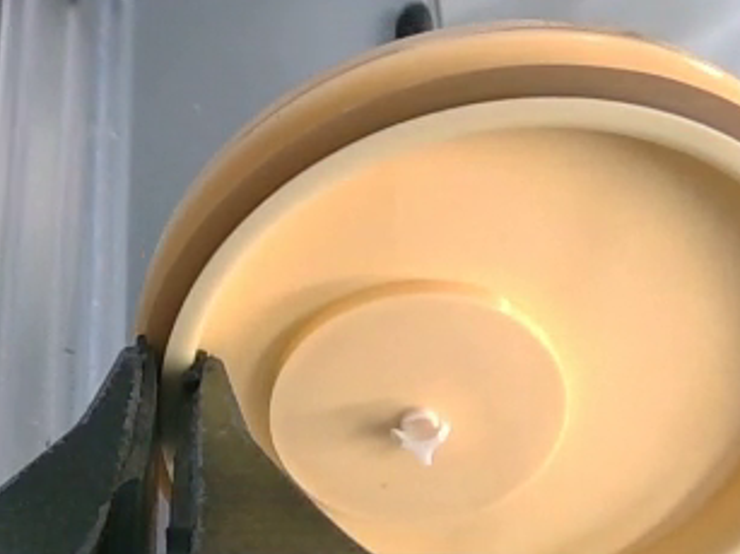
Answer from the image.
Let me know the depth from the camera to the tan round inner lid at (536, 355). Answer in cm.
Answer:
approximately 15.1cm
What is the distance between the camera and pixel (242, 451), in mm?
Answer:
approximately 101mm
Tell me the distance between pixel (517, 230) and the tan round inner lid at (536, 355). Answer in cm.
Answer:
approximately 2.2cm
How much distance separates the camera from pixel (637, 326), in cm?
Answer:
approximately 15.1cm
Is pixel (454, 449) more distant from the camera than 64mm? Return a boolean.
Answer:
true
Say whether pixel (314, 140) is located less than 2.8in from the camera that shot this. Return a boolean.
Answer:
false
